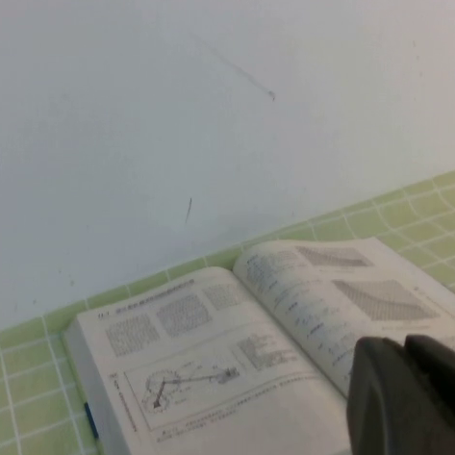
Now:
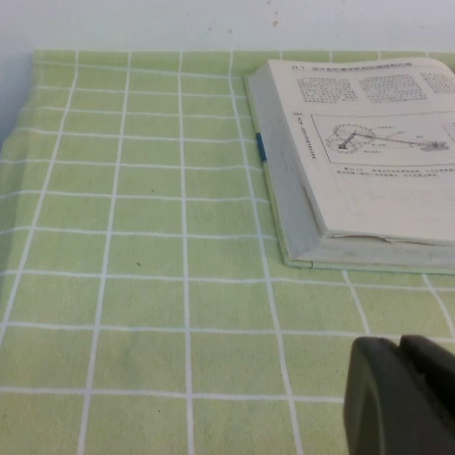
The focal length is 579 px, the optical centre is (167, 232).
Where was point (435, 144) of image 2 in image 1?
[228, 373]
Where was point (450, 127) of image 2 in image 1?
[235, 348]
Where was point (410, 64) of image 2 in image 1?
[193, 281]
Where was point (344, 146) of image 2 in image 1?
[158, 403]
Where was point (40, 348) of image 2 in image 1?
out of view
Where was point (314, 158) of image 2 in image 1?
[135, 429]
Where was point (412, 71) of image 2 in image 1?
[195, 289]
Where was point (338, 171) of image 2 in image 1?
[158, 439]
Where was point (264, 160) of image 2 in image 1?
[96, 436]
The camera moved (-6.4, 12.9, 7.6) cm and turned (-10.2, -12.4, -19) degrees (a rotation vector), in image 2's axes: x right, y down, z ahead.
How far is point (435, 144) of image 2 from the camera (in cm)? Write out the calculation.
Match in image 1: (228, 373)
Lens distortion: small
Corrected for the turn = (228, 373) rotated by (10.2, 12.4, 19) degrees = (320, 305)
Disparity in y = 305 - 144 = 161 px
Pixels from centre = 305 - 232 = 73 px
Depth = (focal length * move down - pixels from centre * move ahead) / disparity = (579 * 12.9 - 73 * 7.6) / 161 = (7469.1 - 554.8) / 161 = 6914.3 / 161 = 42.9 cm
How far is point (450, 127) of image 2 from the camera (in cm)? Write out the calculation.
Match in image 1: (235, 348)
Lens distortion: small
Corrected for the turn = (235, 348) rotated by (10.2, 12.4, 19) degrees = (336, 285)
Disparity in y = 285 - 127 = 158 px
Pixels from centre = 285 - 232 = 53 px
Depth = (focal length * move down - pixels from centre * move ahead) / disparity = (579 * 12.9 - 53 * 7.6) / 158 = (7469.1 - 402.8) / 158 = 7066.3 / 158 = 44.7 cm
